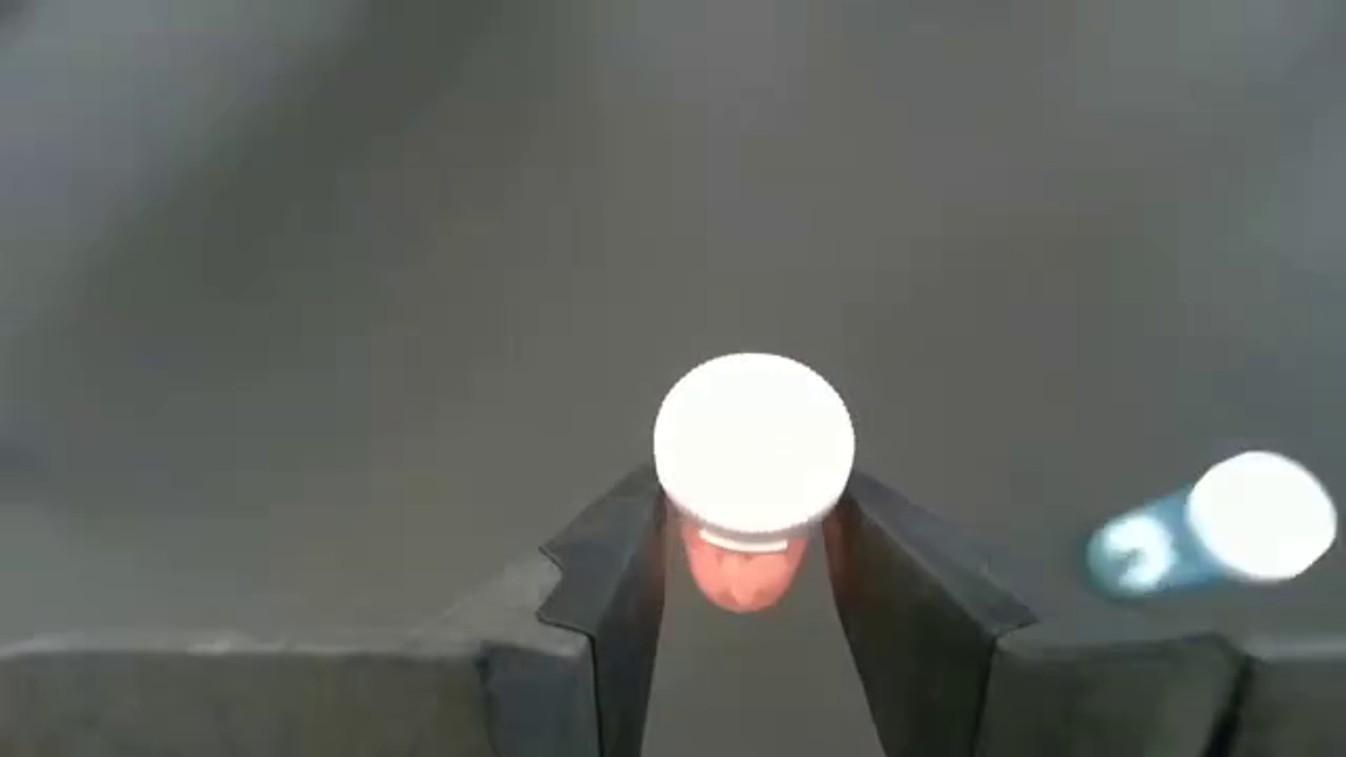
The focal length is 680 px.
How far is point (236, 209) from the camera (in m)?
0.286
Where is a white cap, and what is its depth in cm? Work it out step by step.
Position in the image: (753, 434)
Edge pixels: (686, 375), (822, 519)
Apparent size = √((822 − 686)² + (519 − 375)²) = 198 px
True size ≈ 2.7 cm
Distance = focal length × true size ÷ apparent size = 680 × 2.7 ÷ 198 = 9.3 cm
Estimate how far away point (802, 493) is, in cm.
8.6
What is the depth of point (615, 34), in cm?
32.7
